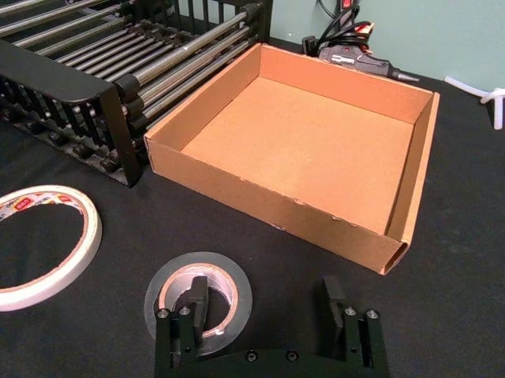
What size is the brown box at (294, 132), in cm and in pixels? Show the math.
Physical span ~ 20.2 cm
Opposite edges: (198, 89), (422, 190)
Apparent span = sqrt((422 - 198)**2 + (190 - 89)**2) = 246 px
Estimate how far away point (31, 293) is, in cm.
18.4
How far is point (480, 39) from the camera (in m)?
0.354
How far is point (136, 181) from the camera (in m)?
0.257
